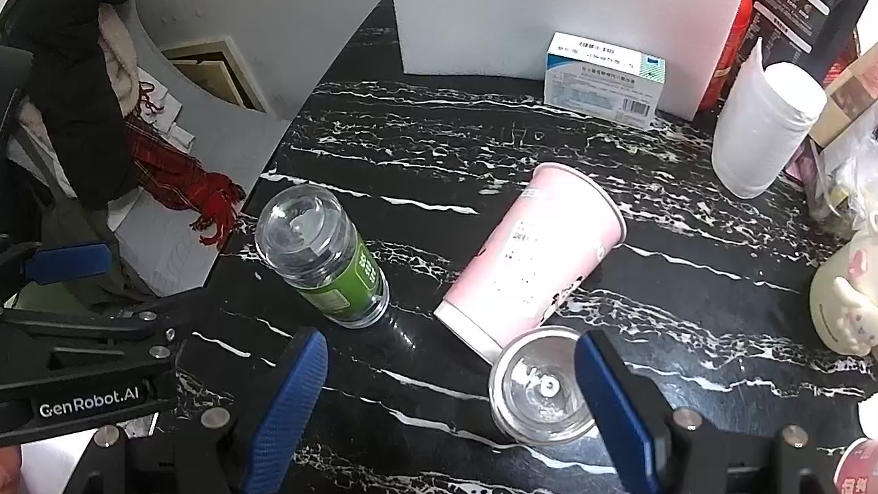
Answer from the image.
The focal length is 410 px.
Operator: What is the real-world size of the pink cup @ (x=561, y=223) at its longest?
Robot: about 14.2 cm
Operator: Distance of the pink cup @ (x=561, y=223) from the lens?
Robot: about 27.7 cm
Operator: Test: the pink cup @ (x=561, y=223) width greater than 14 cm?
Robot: no
